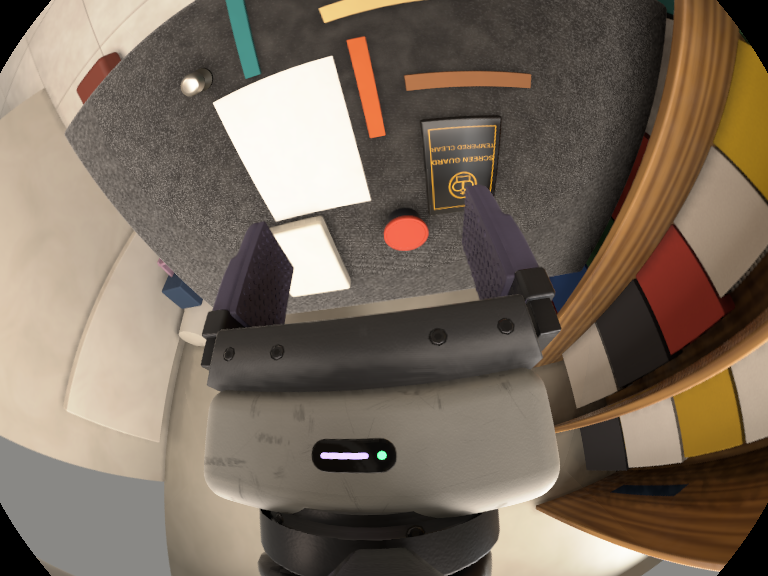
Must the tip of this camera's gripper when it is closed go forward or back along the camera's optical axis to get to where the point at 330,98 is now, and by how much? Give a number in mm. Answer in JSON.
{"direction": "forward", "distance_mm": 217}

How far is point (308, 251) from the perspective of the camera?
1.933 ft

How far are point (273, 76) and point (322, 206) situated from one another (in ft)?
0.938

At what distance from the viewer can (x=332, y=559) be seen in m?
0.030

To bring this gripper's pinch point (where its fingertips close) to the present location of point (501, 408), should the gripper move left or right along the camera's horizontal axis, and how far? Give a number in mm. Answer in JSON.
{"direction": "right", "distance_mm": 34}

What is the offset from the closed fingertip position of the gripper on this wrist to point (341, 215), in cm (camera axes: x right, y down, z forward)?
(-8.5, -12.9, 43.0)

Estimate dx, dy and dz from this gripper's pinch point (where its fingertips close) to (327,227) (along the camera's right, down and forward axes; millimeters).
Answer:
(-121, -109, 455)

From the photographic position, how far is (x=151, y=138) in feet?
1.059

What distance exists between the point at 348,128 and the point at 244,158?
206 millimetres

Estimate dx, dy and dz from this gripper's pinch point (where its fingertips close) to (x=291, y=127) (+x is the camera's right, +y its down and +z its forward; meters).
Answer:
(-0.151, -0.247, 0.251)

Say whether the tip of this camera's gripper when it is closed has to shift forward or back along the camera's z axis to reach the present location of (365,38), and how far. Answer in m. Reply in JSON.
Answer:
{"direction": "forward", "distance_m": 0.135}

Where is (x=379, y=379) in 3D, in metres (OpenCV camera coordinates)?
(-0.001, 0.021, 0.060)

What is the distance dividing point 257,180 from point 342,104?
0.227 metres

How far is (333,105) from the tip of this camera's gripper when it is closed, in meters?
0.360

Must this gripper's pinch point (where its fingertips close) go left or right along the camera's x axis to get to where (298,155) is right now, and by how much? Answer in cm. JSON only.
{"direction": "left", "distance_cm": 14.9}

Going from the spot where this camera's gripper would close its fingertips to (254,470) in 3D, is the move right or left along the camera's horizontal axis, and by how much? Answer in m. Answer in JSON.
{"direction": "left", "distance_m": 0.024}

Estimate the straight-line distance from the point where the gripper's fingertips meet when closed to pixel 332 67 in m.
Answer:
0.360

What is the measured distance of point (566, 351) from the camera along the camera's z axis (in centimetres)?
100.4

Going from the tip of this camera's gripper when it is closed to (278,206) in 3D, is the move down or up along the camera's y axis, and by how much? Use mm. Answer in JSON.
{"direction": "up", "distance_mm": 145}

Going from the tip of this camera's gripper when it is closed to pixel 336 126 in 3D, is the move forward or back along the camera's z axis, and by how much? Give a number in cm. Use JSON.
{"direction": "forward", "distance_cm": 26.0}
